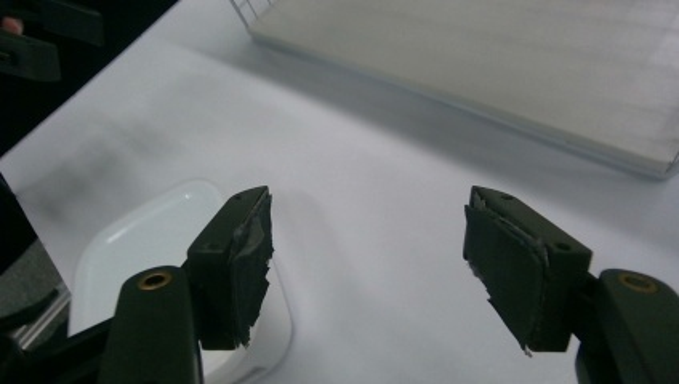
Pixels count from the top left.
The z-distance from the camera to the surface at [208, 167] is 322 millimetres.
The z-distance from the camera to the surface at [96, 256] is 222 millimetres.
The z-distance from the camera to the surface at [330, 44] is 330 millimetres.
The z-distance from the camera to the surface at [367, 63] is 302 millimetres.
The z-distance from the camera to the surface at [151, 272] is 70 millimetres.
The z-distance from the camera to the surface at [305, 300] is 231 millimetres.
